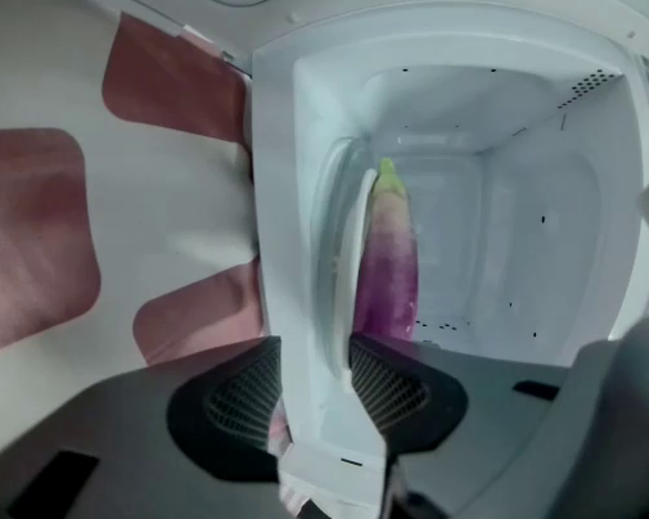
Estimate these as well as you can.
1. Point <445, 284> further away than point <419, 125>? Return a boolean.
true
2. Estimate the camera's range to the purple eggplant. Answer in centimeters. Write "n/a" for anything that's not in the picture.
approximately 13.0cm
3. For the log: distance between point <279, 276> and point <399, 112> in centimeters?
approximately 20.9cm
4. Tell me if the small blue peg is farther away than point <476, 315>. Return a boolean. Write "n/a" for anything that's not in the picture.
n/a
